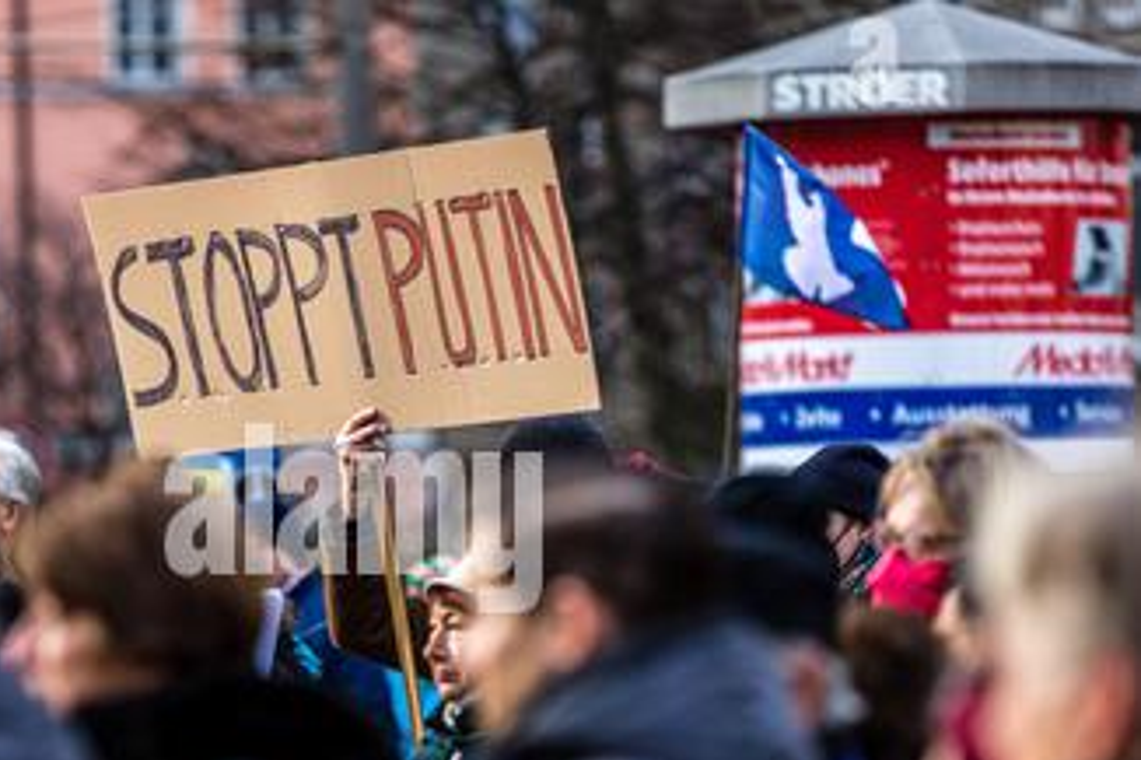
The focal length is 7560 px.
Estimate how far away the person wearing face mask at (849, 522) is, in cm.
1457.8
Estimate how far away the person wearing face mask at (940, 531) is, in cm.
1217.6
